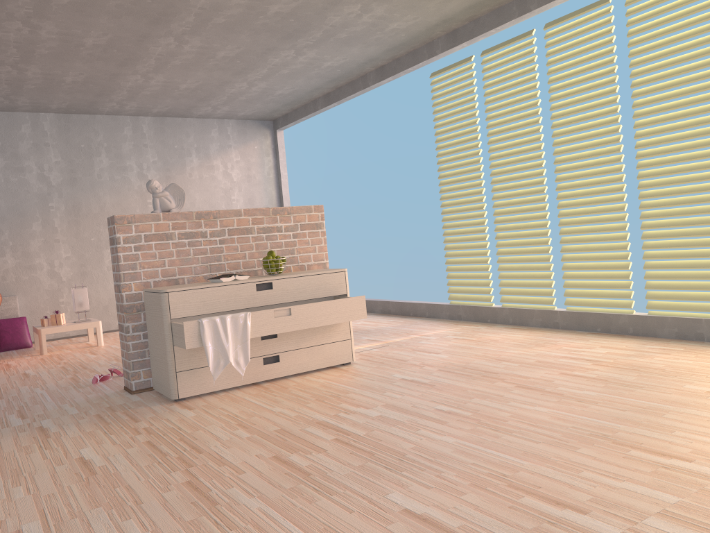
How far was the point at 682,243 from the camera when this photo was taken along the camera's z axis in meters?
3.75

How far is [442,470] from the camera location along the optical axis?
2.03 m

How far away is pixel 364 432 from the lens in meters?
2.50

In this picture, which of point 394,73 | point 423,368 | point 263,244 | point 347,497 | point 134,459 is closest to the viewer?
point 347,497

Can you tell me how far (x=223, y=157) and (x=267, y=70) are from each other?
217 cm

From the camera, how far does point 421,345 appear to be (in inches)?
173

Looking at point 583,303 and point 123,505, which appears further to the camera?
point 583,303

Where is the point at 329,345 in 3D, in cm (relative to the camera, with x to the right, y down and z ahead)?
(-16, 49, 382)

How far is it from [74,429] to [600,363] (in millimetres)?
2720

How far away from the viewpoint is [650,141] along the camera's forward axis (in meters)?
3.87

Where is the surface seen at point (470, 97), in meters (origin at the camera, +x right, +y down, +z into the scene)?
(0.97, -1.41, 5.14)

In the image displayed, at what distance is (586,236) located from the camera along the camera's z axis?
4327 millimetres

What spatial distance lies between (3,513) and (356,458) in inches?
46.0

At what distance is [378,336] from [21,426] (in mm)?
2635

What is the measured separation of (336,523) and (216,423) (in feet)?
4.15

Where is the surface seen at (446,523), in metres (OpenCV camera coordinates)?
(0.25, 0.69, 1.65)

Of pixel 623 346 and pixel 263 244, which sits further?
pixel 263 244

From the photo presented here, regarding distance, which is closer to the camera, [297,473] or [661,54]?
[297,473]

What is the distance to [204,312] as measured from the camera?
3.39 m

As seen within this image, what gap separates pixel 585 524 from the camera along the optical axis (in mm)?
1582

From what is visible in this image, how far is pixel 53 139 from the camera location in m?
6.72

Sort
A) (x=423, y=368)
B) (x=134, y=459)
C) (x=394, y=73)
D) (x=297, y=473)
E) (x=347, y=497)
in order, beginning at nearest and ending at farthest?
(x=347, y=497) → (x=297, y=473) → (x=134, y=459) → (x=423, y=368) → (x=394, y=73)

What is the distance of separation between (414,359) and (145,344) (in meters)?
1.65
